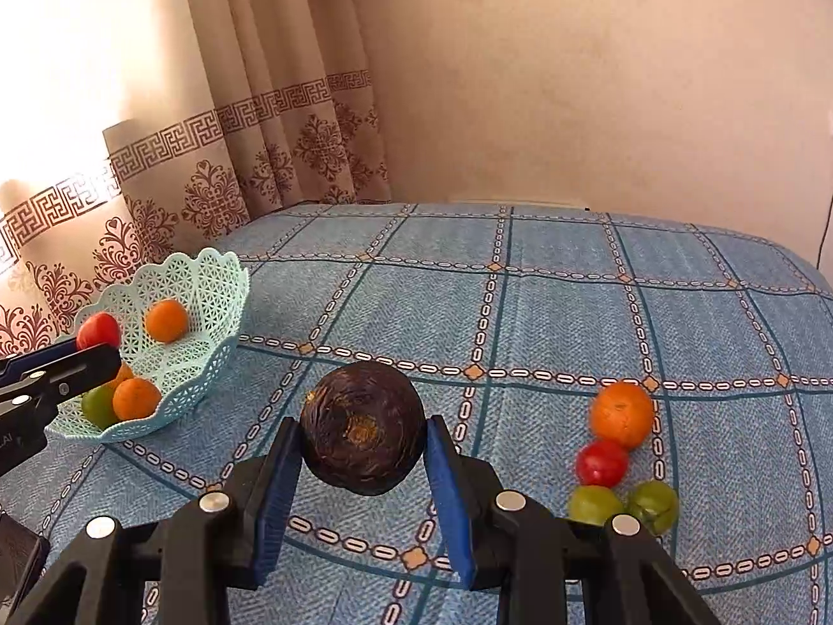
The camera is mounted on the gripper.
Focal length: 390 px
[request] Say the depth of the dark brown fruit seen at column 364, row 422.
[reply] Approx. 11.3 centimetres
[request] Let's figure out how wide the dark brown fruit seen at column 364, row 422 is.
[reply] Approx. 3.8 centimetres
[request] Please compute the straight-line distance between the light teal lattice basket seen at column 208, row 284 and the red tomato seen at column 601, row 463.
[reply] Approx. 34.2 centimetres
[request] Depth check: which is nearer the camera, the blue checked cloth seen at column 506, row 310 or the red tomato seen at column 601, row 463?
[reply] The red tomato
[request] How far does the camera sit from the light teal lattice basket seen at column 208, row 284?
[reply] Approx. 34.9 centimetres
